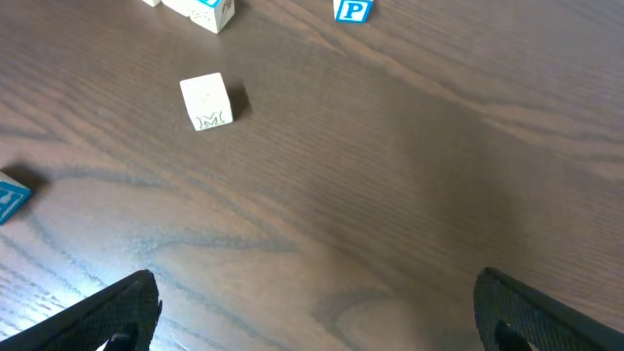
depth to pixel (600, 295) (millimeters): 269
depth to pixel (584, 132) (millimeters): 317
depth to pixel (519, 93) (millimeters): 320
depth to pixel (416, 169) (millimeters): 278
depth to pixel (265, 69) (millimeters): 285
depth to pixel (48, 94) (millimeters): 250
